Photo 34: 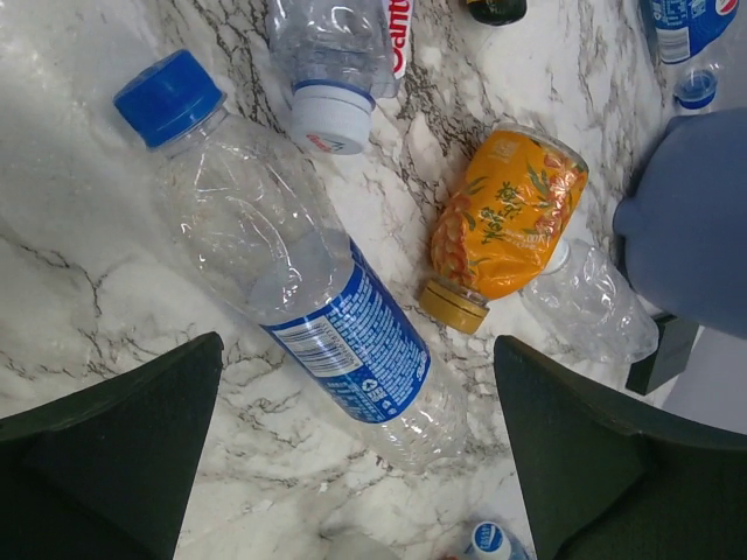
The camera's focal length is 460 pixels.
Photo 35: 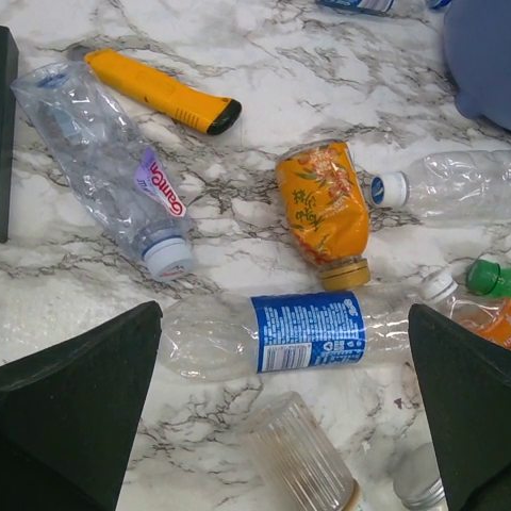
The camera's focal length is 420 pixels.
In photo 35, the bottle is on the left.
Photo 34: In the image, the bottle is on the left.
